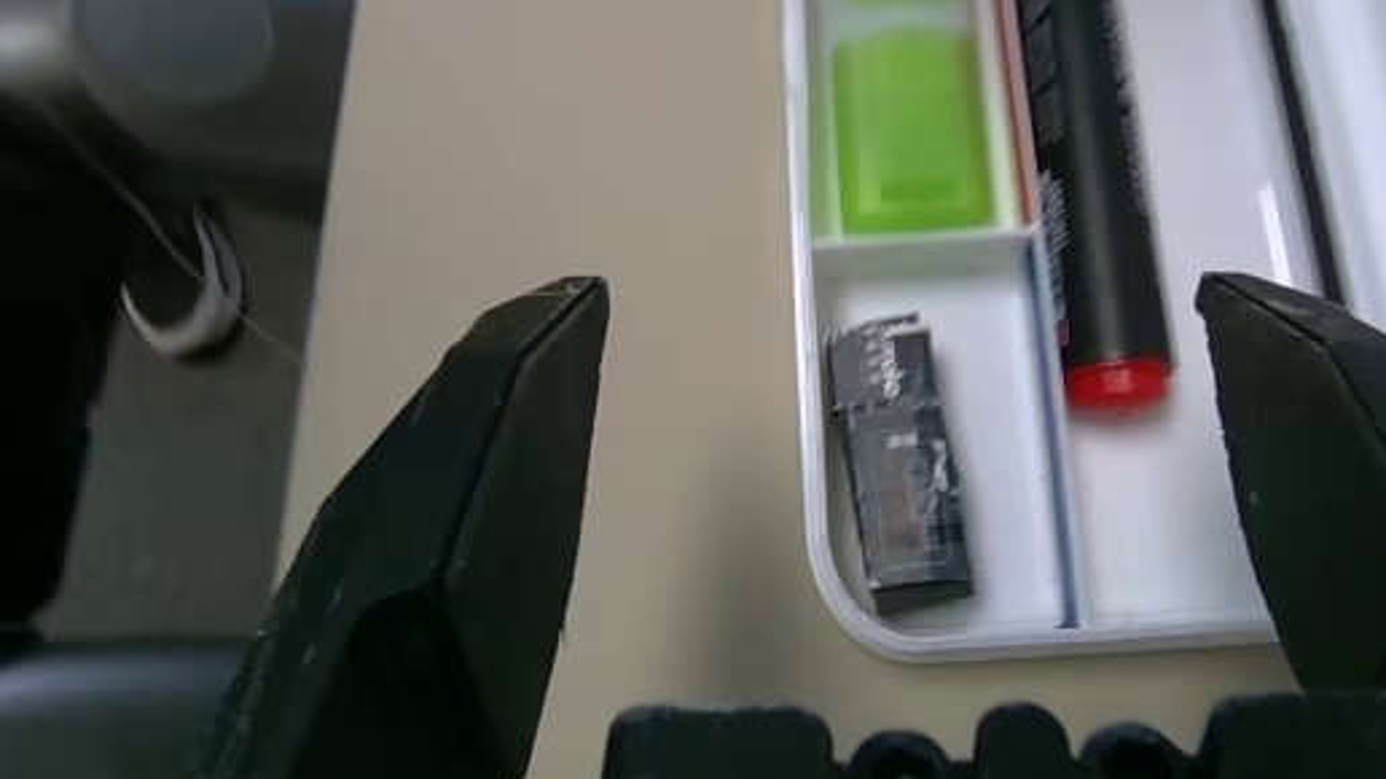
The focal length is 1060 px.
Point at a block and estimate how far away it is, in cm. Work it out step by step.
Position in the image: (901, 471)
Edge pixels: (869, 323), (925, 588)
Span in the image = √((925 − 869)² + (588 − 323)²) = 271 px
Real span ≈ 4.0 cm
Depth = focal length × real span ÷ span in the image = 1060 × 4.0 ÷ 271 = 15.6 cm
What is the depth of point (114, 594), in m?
0.882
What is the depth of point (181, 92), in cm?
33.5
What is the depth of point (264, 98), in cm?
35.4
